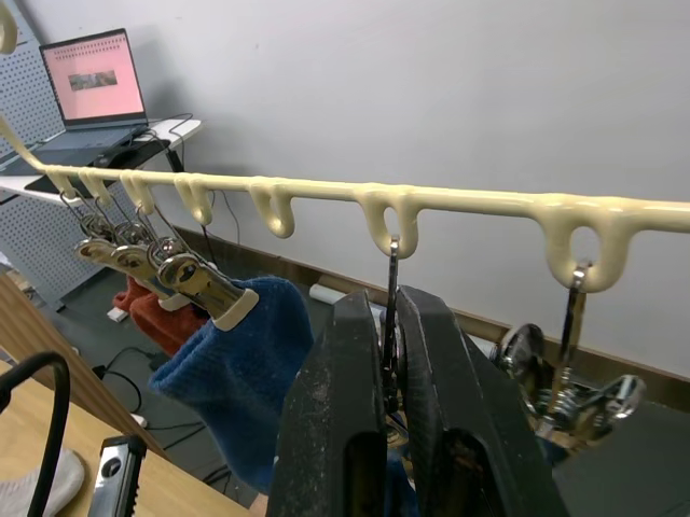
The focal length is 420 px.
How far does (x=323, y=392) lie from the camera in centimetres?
6.5

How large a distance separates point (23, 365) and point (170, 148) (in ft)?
3.07

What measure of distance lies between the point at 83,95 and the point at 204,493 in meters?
1.20

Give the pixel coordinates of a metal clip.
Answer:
(392, 269)

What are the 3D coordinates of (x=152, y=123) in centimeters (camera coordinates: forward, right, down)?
(114.6, -52.7, -36.8)

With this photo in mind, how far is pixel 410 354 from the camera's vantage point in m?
0.08

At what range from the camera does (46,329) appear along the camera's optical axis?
501mm

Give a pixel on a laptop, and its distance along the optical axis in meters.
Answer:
(96, 75), 1.101 meters

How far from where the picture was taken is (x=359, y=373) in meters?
0.07

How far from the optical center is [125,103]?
109.9 centimetres

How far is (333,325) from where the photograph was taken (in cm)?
7.9

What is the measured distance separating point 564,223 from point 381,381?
0.180ft

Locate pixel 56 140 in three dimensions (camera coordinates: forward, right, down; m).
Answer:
(1.163, -0.805, -0.327)

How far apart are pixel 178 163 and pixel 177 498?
2.752ft

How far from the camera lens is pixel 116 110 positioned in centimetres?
111.6

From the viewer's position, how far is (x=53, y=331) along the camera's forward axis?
1.678ft
